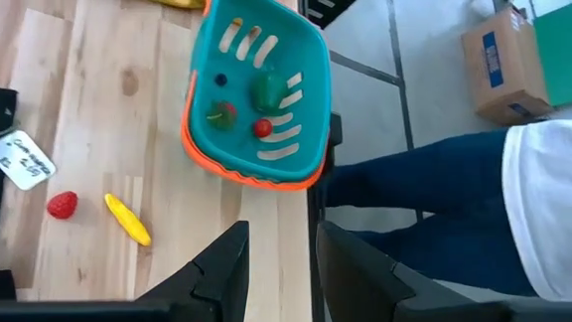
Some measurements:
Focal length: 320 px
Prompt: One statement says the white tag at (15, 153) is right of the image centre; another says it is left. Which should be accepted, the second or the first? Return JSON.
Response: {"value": "the second"}

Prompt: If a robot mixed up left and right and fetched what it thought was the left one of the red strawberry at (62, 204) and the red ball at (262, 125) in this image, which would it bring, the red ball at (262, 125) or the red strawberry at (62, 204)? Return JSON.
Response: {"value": "the red ball"}

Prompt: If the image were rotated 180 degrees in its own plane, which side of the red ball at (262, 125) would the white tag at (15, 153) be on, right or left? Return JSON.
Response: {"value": "right"}

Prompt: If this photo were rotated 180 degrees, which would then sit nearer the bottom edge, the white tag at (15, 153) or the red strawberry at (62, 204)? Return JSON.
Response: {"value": "the white tag"}

